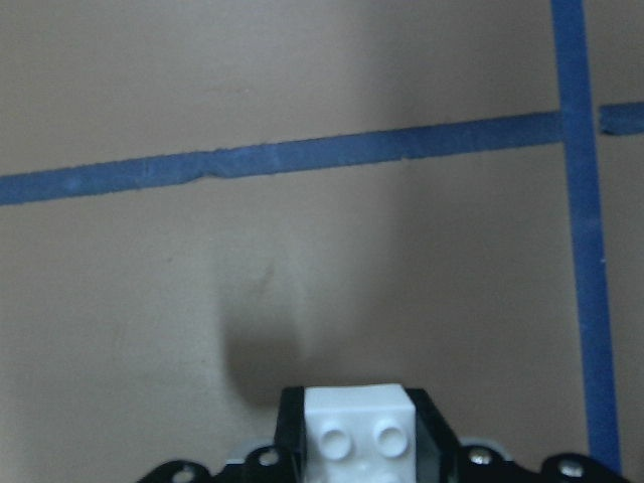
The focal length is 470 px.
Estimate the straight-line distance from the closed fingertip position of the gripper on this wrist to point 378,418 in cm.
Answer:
2.2

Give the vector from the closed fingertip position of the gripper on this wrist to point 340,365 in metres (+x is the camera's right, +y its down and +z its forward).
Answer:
(-0.007, -0.015, 0.003)

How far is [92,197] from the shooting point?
0.165 m

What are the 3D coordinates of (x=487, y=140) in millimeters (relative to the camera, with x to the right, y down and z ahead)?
(54, -34, 157)

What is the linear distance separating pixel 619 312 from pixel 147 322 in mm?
164

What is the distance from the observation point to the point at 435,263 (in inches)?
6.30

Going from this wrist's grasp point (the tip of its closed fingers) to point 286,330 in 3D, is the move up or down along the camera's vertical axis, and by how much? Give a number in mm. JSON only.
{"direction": "up", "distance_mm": 27}

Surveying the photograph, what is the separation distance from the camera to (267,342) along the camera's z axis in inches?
6.47

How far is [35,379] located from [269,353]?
0.284 ft

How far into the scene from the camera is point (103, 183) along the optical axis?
0.541ft

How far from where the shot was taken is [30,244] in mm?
167

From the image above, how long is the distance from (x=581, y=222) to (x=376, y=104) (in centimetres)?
8.0

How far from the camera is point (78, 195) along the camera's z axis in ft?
0.543

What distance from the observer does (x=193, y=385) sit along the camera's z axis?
0.546ft

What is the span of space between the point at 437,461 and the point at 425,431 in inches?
0.45

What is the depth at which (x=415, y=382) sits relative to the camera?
0.531 ft

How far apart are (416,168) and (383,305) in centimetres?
4.8

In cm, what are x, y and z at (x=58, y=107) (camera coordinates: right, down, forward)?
(-9.5, -4.7, 16.4)

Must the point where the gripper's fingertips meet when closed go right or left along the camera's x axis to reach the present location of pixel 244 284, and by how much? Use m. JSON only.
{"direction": "left", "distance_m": 0.041}

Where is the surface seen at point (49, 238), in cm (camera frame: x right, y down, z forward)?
(-9.9, -0.1, 16.7)

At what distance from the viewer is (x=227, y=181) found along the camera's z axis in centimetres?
16.3

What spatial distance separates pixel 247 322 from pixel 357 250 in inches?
1.84
